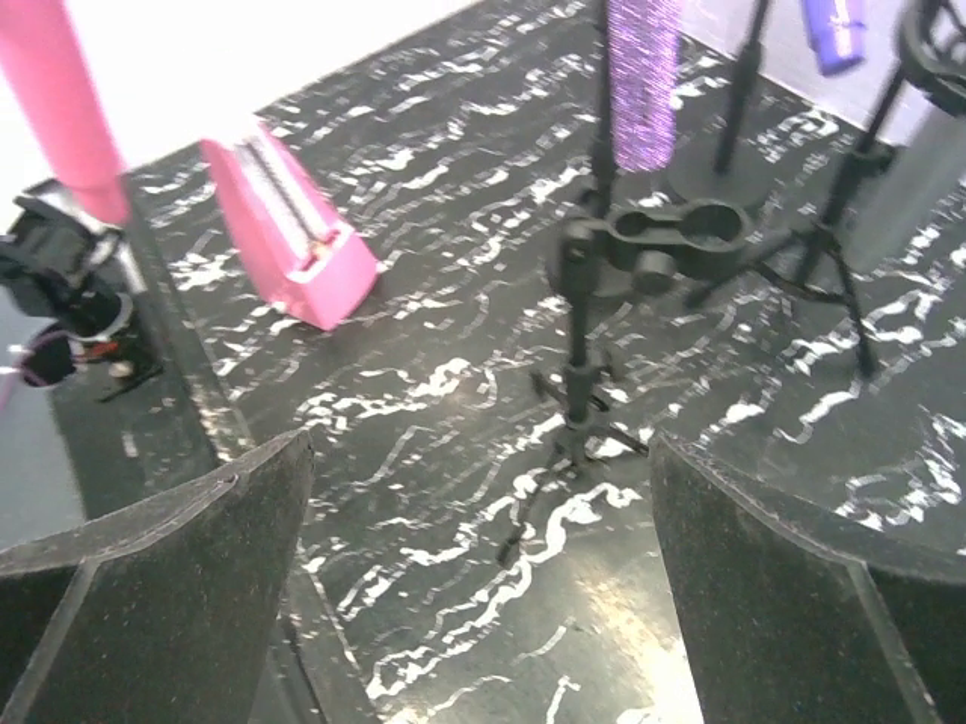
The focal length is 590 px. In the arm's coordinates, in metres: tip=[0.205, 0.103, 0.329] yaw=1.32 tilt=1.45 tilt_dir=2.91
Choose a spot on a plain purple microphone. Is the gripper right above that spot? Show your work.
Plain purple microphone: at (833, 21)
Going straight down, the gripper lands at: (541, 643)
Gap right in the picture ≈ 0.210 m
Gap up in the picture ≈ 0.319 m
Picture right, in the arm's axes = (cos(yaw), sin(yaw)) = (cos(1.32), sin(1.32)) = (0.248, 0.969)
Picture up, in the arm's axes = (-sin(yaw), cos(yaw)) = (-0.969, 0.248)
Move = gap right × picture right + gap up × picture up = 0.210 × (0.248, 0.969) + 0.319 × (-0.969, 0.248) = (-0.257, 0.283) m
New position = tip + move = (0.205, 0.103) + (-0.257, 0.283) = (-0.052, 0.386) m
Distance to move = √((-0.257)² + 0.283²) = 0.382 m
Lined up (within 0.02 m)? 0.382 ≥ 0.02, so no
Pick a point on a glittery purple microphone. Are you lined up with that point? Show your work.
Glittery purple microphone: at (642, 26)
Going straight down, the gripper lands at: (541, 643)
Gap right in the picture ≈ 0.084 m
Gap up in the picture ≈ 0.279 m
Picture right, in the arm's axes = (cos(yaw), sin(yaw)) = (cos(1.32), sin(1.32)) = (0.248, 0.969)
Picture up, in the arm's axes = (-sin(yaw), cos(yaw)) = (-0.969, 0.248)
Move = gap right × picture right + gap up × picture up = 0.084 × (0.248, 0.969) + 0.279 × (-0.969, 0.248) = (-0.250, 0.151) m
New position = tip + move = (0.205, 0.103) + (-0.250, 0.151) = (-0.045, 0.254) m
Distance to move = √((-0.250)² + 0.151²) = 0.292 m
Lined up (within 0.02 m)? 0.292 ≥ 0.02, so no
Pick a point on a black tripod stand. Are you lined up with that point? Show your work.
Black tripod stand: at (584, 406)
Going straight down, the gripper lands at: (541, 643)
Gap right in the picture ≈ 0.039 m
Gap up in the picture ≈ 0.119 m
Picture right, in the arm's axes = (cos(yaw), sin(yaw)) = (cos(1.32), sin(1.32)) = (0.248, 0.969)
Picture up, in the arm's axes = (-sin(yaw), cos(yaw)) = (-0.969, 0.248)
Move = gap right × picture right + gap up × picture up = 0.039 × (0.248, 0.969) + 0.119 × (-0.969, 0.248) = (-0.106, 0.067) m
New position = tip + move = (0.205, 0.103) + (-0.106, 0.067) = (0.099, 0.170) m
Distance to move = √((-0.106)² + 0.067²) = 0.125 m
Lined up (within 0.02 m)? 0.125 ≥ 0.02, so no
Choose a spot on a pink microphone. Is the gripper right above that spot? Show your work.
Pink microphone: at (41, 59)
Going straight down, the gripper lands at: (541, 643)
Gap right in the picture ≈ -0.171 m
Gap up in the picture ≈ 0.163 m
Picture right, in the arm's axes = (cos(yaw), sin(yaw)) = (cos(1.32), sin(1.32)) = (0.248, 0.969)
Picture up, in the arm's axes = (-sin(yaw), cos(yaw)) = (-0.969, 0.248)
Move = gap right × picture right + gap up × picture up = -0.171 × (0.248, 0.969) + 0.163 × (-0.969, 0.248) = (-0.200, -0.125) m
New position = tip + move = (0.205, 0.103) + (-0.200, -0.125) = (0.005, -0.022) m
Distance to move = √((-0.200)² + (-0.125)²) = 0.236 m
Lined up (within 0.02 m)? 0.236 ≥ 0.02, so no
